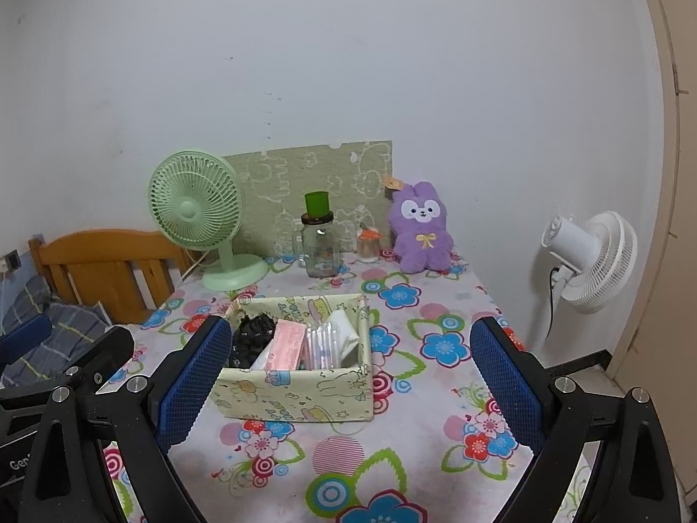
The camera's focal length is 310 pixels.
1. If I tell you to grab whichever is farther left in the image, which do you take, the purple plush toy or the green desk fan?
the green desk fan
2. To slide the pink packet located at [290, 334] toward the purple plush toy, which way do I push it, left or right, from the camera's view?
right
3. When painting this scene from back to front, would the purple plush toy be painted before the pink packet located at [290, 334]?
yes
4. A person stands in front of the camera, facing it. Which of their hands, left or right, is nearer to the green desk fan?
right
